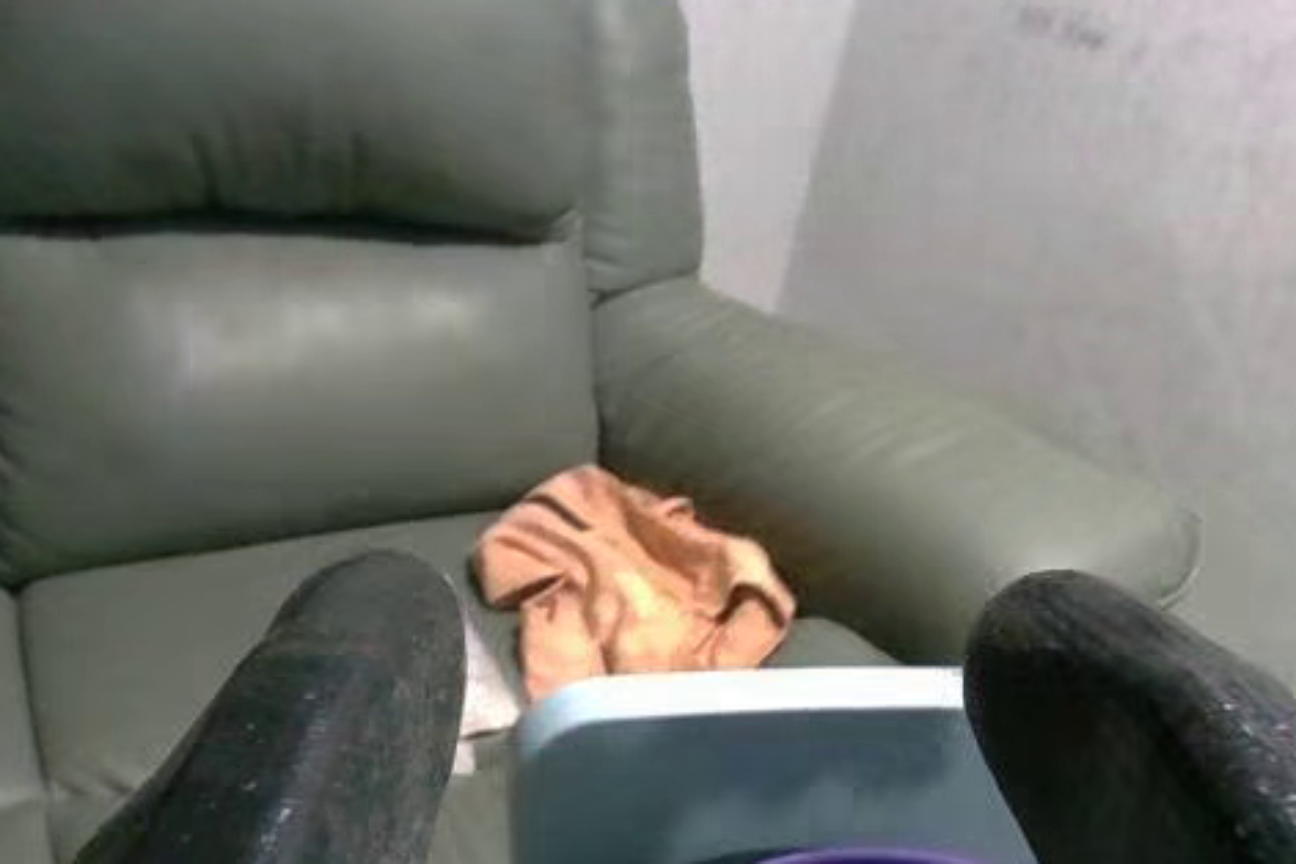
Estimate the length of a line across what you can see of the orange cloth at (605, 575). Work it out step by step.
True span ≈ 21.8 cm
Endpoints: (483, 593), (764, 552)
Apparent span = √((764 - 483)² + (593 - 552)²) = 284 px
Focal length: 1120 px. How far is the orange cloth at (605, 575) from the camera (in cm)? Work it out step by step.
Depth = focal length × true span / apparent span = 1120 × 21.8 / 284 = 86.0 cm
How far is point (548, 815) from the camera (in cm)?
44.8
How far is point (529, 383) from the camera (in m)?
1.00
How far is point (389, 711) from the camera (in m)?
0.08
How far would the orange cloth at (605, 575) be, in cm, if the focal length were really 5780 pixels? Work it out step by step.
Depth = focal length × true span / apparent span = 5780 × 21.8 / 284 = 443.7 cm
